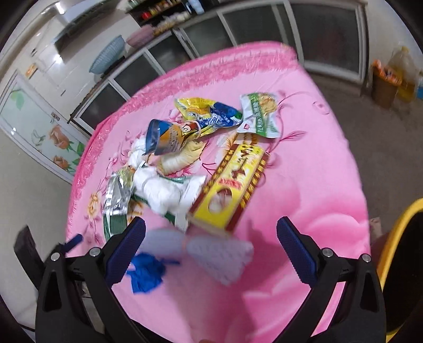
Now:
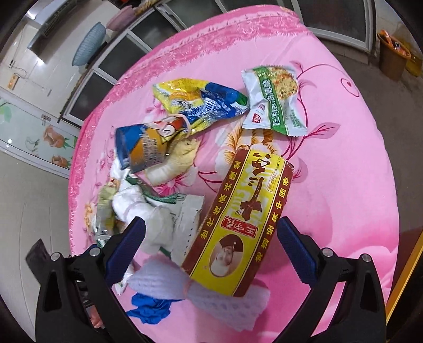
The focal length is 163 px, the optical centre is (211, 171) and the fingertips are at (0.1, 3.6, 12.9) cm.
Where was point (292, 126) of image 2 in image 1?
[270, 132]
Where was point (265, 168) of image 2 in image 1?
[249, 153]
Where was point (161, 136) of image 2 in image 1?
[181, 131]
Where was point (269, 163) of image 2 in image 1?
[252, 150]
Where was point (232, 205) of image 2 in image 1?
[226, 172]
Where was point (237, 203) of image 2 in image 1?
[229, 170]
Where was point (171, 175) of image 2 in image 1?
[181, 165]
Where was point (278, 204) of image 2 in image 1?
[257, 174]
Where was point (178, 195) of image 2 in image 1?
[185, 177]
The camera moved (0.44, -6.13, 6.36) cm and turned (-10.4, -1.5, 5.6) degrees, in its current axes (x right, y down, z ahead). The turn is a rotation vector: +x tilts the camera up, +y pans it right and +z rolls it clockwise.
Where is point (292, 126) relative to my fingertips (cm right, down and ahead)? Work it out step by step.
Same point in image 1: (270, 132)
Lens distortion: significant, but it mostly cancels in the depth
With the camera's turn undone = (270, 132) rotated by (10.4, 1.5, -5.6) degrees = (273, 92)
Parallax in y = 92 − 126 = -34 px
Pixels from centre = 92 − 171 = -79 px
Depth = (focal length × move down − pixels from centre × move ahead) ÷ parallax = (163 × (-6.13) − (-79) × 6.36) ÷ (-34) = (-999.19 − (-502.44)) ÷ (-34) = -496.75 ÷ (-34) = 14.6 cm
Right of the camera ≈ 8.2 cm
Down from the camera ≈ -4.6 cm
Offset = (right, down, depth) − fingertips = (8.2, -4.6, 14.6) − (0.1, 3.6, 12.9) = (8.1, -8.2, 1.7) cm
If I closed now, would that point be between the fingertips? no
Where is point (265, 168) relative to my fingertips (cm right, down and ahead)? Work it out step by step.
Same point in image 1: (249, 153)
Lens distortion: small
With the camera's turn undone = (249, 153) rotated by (10.4, 1.5, -5.6) degrees = (252, 118)
Parallax in y = 118 − 168 = -50 px
Pixels from centre = 118 − 171 = -53 px
Depth = (focal length × move down − pixels from centre × move ahead) ÷ parallax = (163 × (-6.13) − (-53) × 6.36) ÷ (-50) = (-999.19 − (-337.08)) ÷ (-50) = -662.11 ÷ (-50) = 13.2 cm
Right of the camera ≈ 4.6 cm
Down from the camera ≈ -0.2 cm
Offset = (right, down, depth) − fingertips = (4.6, -0.2, 13.2) − (0.1, 3.6, 12.9) = (4.5, -3.8, 0.3) cm
If I closed now, would that point be between the fingertips? no
